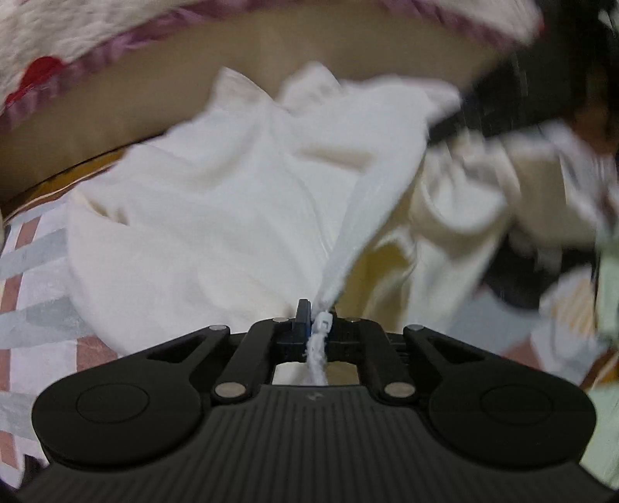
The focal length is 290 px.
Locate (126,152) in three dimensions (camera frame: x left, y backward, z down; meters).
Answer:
(0.359, -0.458, -0.172)

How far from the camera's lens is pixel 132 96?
38.2 cm

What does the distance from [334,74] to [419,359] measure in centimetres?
49.9

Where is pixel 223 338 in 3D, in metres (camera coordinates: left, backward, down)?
(0.030, -0.089, 0.032)

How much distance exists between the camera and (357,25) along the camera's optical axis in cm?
37.9

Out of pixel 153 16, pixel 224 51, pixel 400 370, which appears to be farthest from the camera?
pixel 224 51

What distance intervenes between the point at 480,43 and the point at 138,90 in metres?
0.659

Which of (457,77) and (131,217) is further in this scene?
(457,77)

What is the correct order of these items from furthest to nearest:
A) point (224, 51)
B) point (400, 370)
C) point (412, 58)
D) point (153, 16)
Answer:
point (412, 58)
point (224, 51)
point (153, 16)
point (400, 370)

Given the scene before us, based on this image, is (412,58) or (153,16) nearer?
(153,16)

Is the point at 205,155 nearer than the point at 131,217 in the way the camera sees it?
No

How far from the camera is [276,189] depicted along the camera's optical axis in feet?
1.264

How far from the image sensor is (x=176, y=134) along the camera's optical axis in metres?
0.446

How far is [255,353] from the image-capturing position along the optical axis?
80 mm

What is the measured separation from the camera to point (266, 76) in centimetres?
42.9

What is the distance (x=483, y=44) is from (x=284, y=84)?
425 mm

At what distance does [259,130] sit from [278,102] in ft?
0.236

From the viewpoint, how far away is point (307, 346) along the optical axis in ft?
0.327

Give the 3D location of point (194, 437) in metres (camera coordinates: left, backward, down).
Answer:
(0.023, -0.044, 0.039)

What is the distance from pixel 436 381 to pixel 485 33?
64.2 cm

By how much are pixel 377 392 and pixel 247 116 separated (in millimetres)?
469

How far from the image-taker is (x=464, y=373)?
0.062m

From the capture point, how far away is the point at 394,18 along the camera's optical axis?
37.0 cm
